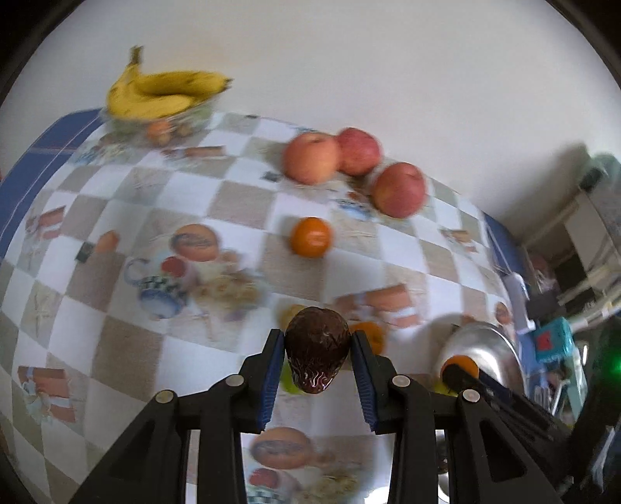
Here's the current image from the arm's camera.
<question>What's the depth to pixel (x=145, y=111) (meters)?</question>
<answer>0.205m</answer>
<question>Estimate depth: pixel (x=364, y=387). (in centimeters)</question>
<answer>8.2cm</answer>
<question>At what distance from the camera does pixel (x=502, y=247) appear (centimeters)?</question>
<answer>43.3cm</answer>
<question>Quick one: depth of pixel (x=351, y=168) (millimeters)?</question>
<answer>319mm</answer>
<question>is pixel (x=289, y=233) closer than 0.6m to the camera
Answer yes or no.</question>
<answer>yes</answer>
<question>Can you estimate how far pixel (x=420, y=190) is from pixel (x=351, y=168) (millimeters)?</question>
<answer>104mm</answer>
